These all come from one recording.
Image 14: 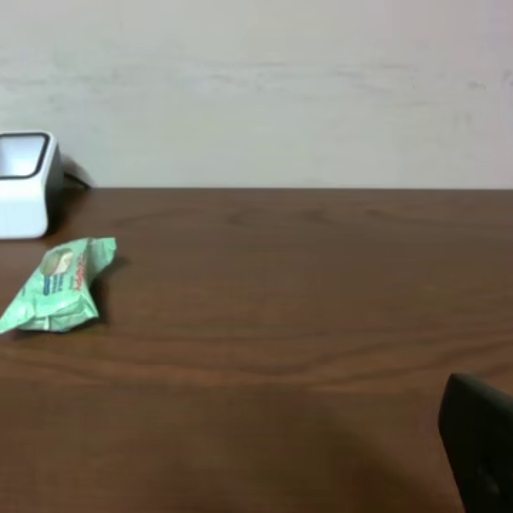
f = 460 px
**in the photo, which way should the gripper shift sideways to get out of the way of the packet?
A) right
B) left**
A) right

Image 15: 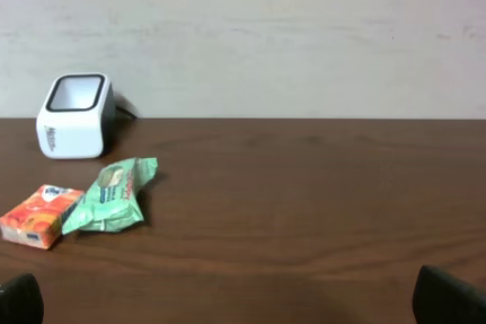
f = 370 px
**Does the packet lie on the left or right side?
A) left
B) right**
A) left

